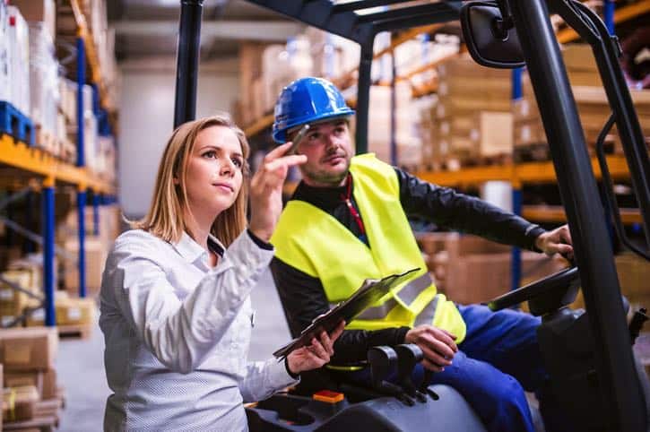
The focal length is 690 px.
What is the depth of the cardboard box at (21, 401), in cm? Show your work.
Edge pixels: (2, 399), (39, 399)
Actual size ≈ 20.6 cm
Size in the image = 39 - 2 = 37 px
Distance = focal length * actual size / size in the image = 690 * 20.6 / 37 = 384.2 cm
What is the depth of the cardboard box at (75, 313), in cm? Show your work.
Edge pixels: (55, 311), (94, 311)
Actual size ≈ 36.3 cm
Size in the image = 94 - 55 = 39 px
Distance = focal length * actual size / size in the image = 690 * 36.3 / 39 = 642.2 cm
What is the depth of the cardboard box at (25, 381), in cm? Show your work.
Edge pixels: (3, 382), (43, 382)
Actual size ≈ 23.9 cm
Size in the image = 43 - 3 = 40 px
Distance = focal length * actual size / size in the image = 690 * 23.9 / 40 = 412.3 cm
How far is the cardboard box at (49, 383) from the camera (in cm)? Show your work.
Edge pixels: (50, 368), (49, 398)
Actual size ≈ 18.5 cm
Size in the image = sqrt((50 - 49)^2 + (398 - 368)^2) = 30 px
Distance = focal length * actual size / size in the image = 690 * 18.5 / 30 = 425.5 cm
